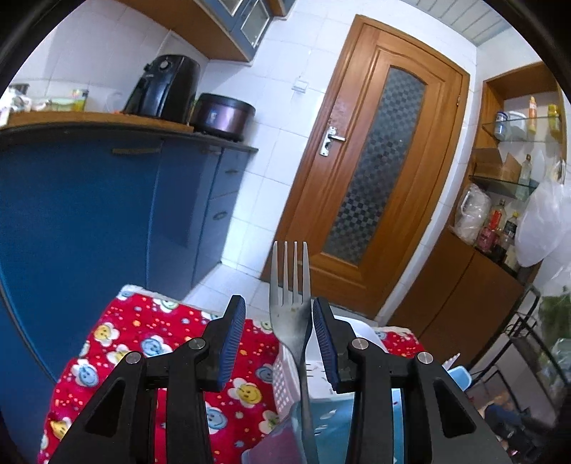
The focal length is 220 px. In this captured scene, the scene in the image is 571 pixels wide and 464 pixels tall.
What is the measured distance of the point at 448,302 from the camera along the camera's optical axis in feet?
2.600

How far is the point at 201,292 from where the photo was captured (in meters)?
1.153

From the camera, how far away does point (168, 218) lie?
2.148 feet

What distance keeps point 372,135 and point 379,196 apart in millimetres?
359

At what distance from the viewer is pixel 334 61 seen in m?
0.930

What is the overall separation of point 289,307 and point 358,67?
55.41 inches

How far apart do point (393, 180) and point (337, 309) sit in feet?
2.992

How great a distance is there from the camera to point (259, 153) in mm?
1202

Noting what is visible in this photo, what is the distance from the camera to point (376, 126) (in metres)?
1.041

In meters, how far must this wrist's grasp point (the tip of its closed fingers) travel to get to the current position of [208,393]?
0.166

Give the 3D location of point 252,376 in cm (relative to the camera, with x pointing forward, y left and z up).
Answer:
(23.7, 3.6, -16.3)

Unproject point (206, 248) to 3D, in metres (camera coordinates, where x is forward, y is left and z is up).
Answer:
(1.107, 0.392, -0.020)

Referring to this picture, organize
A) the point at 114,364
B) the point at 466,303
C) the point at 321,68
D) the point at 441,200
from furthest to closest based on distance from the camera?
1. the point at 441,200
2. the point at 321,68
3. the point at 466,303
4. the point at 114,364

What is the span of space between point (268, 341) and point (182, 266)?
0.736m

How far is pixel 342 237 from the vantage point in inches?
51.15

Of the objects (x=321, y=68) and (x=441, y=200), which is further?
(x=441, y=200)

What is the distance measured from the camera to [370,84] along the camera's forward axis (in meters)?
0.949

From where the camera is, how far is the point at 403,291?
1.276 meters

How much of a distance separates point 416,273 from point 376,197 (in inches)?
21.47

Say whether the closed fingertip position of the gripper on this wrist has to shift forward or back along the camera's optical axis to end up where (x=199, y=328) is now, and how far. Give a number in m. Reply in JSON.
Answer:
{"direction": "forward", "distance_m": 0.141}

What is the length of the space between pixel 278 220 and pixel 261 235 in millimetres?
145

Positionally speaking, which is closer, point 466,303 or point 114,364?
point 114,364

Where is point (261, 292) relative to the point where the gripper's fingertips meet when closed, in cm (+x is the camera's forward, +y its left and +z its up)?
(123.1, 12.7, -26.3)

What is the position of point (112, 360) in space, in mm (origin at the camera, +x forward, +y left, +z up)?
(170, 193, -132)

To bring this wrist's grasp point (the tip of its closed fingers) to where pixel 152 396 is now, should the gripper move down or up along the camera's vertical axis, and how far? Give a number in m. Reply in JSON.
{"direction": "down", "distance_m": 0.024}

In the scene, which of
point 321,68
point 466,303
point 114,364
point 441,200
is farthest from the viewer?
point 441,200

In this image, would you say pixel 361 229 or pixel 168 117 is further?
pixel 361 229
